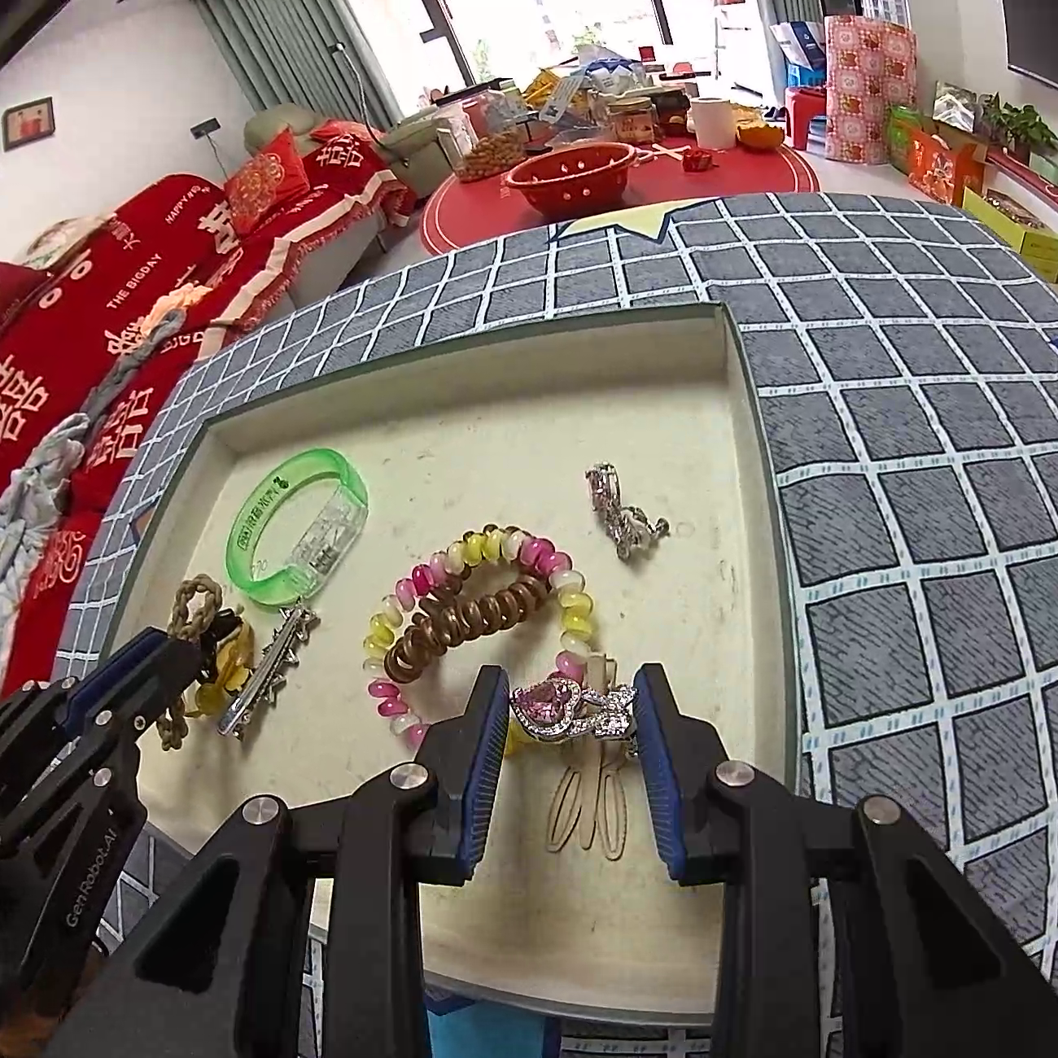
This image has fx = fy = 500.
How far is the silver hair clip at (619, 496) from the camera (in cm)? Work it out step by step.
Real size ≈ 3.1 cm
Opposite edges: (602, 463), (648, 550)
Apparent size = sqrt((648 - 602)^2 + (550 - 463)^2) = 98 px
Depth = focal length * real size / apparent size = 500 * 3.1 / 98 = 15.8 cm
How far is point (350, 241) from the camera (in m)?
1.419
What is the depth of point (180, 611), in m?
0.152
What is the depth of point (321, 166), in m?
1.325
